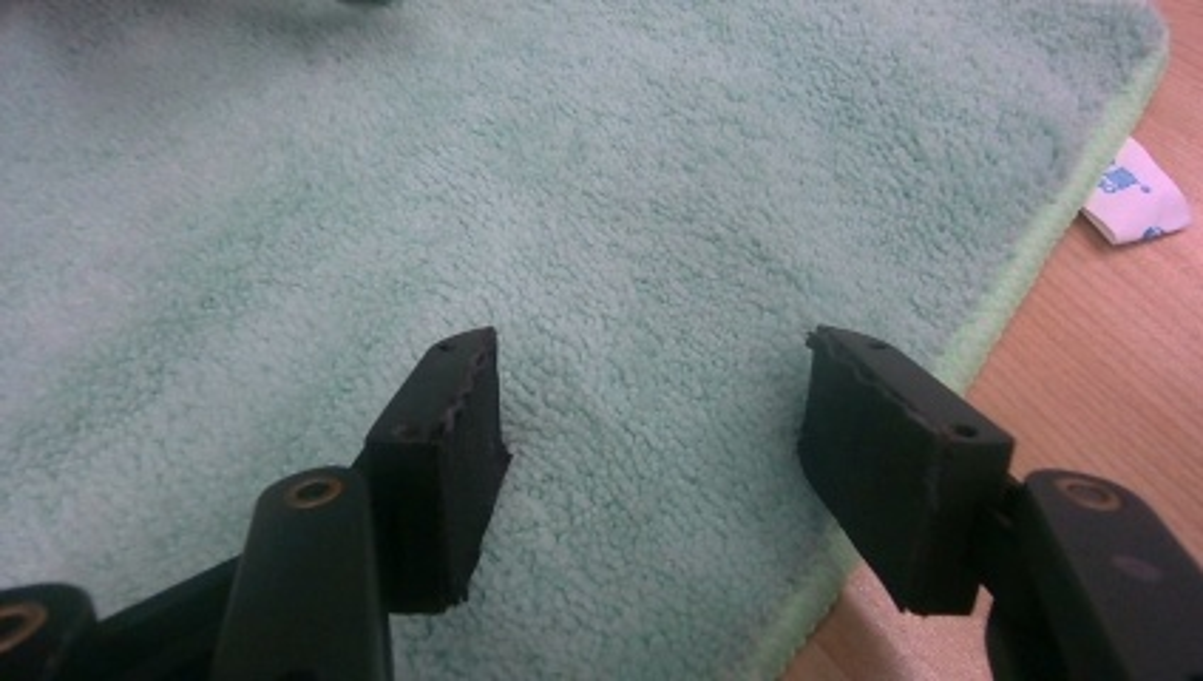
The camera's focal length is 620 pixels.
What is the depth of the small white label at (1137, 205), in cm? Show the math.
Real size: about 1.8 cm
Opposite edges: (1104, 172), (1166, 234)
Apparent size = sqrt((1166 - 1104)^2 + (234 - 172)^2) = 88 px
Depth = focal length * real size / apparent size = 620 * 1.8 / 88 = 12.7 cm
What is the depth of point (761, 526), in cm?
9.0
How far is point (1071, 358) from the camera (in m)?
0.115
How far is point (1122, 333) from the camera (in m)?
0.117
